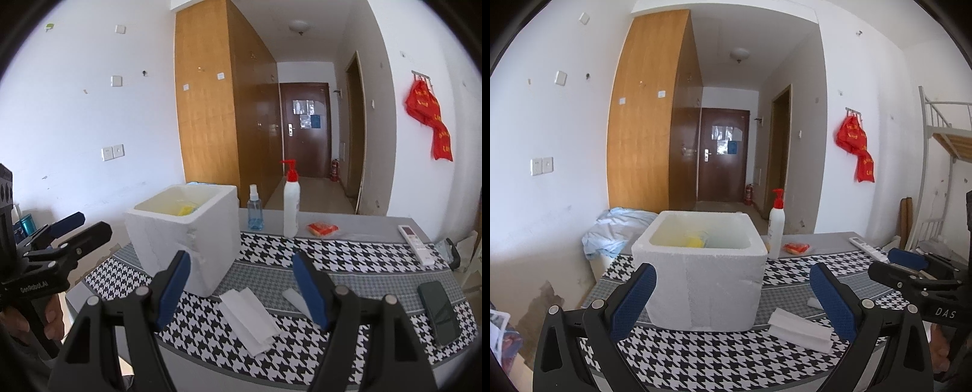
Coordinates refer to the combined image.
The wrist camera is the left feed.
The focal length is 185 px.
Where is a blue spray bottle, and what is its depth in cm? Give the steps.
Location: (255, 211)
Edge pixels: (254, 184), (255, 231)
Span in the image = sqrt((255 - 254)^2 + (231 - 184)^2) = 47 px
True span ≈ 13.4 cm
Distance from the camera = focal length * true span / span in the image = 185 * 13.4 / 47 = 52.7 cm
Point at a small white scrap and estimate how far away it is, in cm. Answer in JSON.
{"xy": [297, 297], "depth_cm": 28.1}
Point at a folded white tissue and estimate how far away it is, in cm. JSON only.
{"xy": [250, 319], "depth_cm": 24.0}
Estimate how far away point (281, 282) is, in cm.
33.1
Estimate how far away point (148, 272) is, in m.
0.351
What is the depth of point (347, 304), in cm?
6.1
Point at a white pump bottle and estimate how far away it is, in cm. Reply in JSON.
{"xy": [291, 208], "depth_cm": 43.8}
